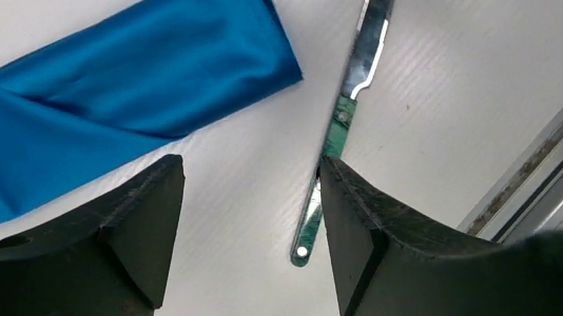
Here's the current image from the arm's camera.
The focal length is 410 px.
[request] Is the gripper more to the left than the knife is?
[reply] yes
[request] What is the Euclidean distance from the gripper fingertips to the teal handle at (344,111)? No need to be exact.
[reply] 13 cm
[request] find the forward offset of the knife from the fingertips along the gripper's axis
No need to be exact.
[reply] 13 cm
